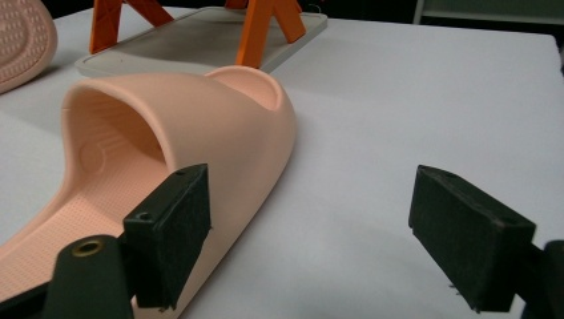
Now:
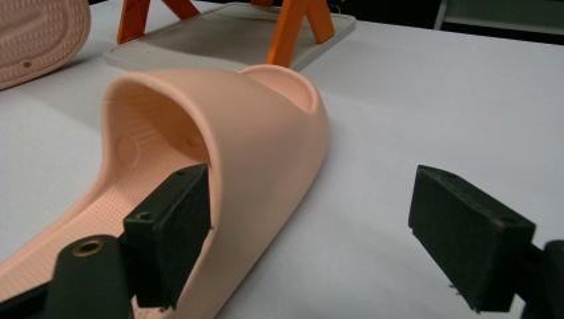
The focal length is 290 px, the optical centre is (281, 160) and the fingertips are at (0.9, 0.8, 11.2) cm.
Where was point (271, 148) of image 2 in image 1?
[231, 146]
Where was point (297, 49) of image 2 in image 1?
[267, 50]
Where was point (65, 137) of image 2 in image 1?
[36, 149]
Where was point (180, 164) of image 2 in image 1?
[150, 168]
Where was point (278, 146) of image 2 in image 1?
[239, 144]
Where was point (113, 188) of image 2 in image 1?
[79, 195]
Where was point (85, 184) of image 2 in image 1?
[51, 192]
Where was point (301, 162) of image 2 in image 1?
[265, 158]
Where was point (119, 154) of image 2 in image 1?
[83, 162]
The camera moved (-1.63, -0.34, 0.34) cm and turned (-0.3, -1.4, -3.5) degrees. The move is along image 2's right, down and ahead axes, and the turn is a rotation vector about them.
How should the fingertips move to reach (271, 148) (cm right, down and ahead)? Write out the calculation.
Match in image 1: (231, 146)
Lens distortion: small
Corrected for the turn = (231, 146) rotated by (0.3, 1.4, 3.5) degrees = (239, 142)
Parallax in x = 239 - 271 = -32 px
Pixels from centre = 239 - 281 = -42 px
Depth = (focal length * move right - pixels from centre * move ahead) / parallax = (290 * (-1.63) - (-42) * 0.34) / (-32) = (-472.7 - (-14.28)) / (-32) = -458.42 / (-32) = 14.3 cm
Right of the camera = (x - centre x) * depth / focal length = (271 - 281) * 14.3 / 290 = -0.5 cm
Down from the camera = (y - centre y) * depth / focal length = (148 - 160) * 14.3 / 290 = -0.6 cm
From the fingertips = (right, down, depth) - fingertips = (-0.5, -0.6, 14.3) - (0.9, 0.8, 11.2) = (-1.4, -1.4, 3.1) cm
Between the fingers? no
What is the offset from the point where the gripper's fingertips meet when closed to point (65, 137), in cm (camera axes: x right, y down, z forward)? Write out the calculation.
Match in image 1: (36, 149)
Lens distortion: small
Corrected for the turn = (36, 149) rotated by (0.3, 1.4, 3.5) degrees = (49, 133)
Parallax in x = 49 - 65 = -16 px
Pixels from centre = 49 - 281 = -232 px
Depth = (focal length * move right - pixels from centre * move ahead) / parallax = (290 * (-1.63) - (-232) * 0.34) / (-16) = (-472.7 - (-78.88)) / (-16) = -393.82 / (-16) = 24.6 cm
Right of the camera ~ -18.5 cm
Down from the camera ~ -2.0 cm
From the fingertips = (right, down, depth) - fingertips = (-18.5, -2.0, 24.6) - (0.9, 0.8, 11.2) = (-19.4, -2.8, 13.4) cm
Between the fingers? no
